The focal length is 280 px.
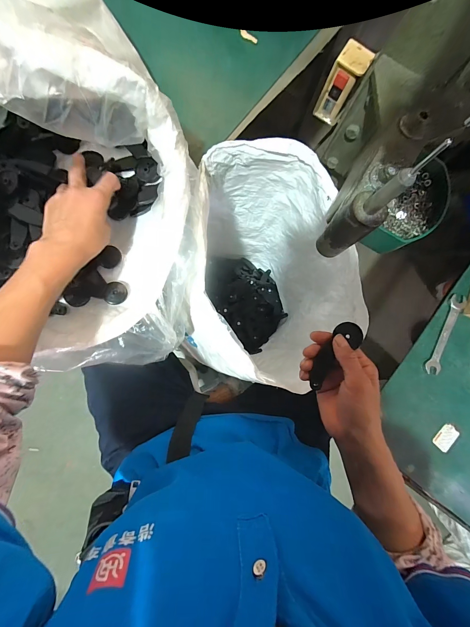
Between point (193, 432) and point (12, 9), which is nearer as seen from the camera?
point (12, 9)

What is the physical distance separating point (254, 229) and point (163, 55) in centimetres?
38.6

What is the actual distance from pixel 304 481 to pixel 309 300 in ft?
1.409

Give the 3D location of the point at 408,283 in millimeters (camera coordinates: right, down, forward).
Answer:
(849, -148, 1360)

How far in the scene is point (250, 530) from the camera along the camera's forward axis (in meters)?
0.215

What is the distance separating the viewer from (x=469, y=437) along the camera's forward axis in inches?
17.94

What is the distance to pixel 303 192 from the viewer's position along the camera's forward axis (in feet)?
1.762

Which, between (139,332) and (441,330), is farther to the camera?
(441,330)

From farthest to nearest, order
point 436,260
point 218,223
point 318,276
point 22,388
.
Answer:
point 436,260
point 218,223
point 318,276
point 22,388

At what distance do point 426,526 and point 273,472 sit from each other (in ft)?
0.563

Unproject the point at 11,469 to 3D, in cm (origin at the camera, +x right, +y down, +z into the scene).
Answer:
(-19.8, 13.8, 24.5)

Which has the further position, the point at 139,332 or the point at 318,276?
the point at 318,276

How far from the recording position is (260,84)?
450mm

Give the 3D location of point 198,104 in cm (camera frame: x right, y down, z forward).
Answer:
(-5.8, -33.2, 44.1)

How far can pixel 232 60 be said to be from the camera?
0.442m

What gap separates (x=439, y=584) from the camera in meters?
0.252

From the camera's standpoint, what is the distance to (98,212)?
0.338 metres

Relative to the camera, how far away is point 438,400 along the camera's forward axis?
458 millimetres

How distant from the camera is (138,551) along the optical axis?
203 millimetres

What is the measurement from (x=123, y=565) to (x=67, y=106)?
0.376 metres

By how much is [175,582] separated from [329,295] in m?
0.484

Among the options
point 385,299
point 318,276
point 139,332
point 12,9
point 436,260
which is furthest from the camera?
point 385,299

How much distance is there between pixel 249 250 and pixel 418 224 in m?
0.502
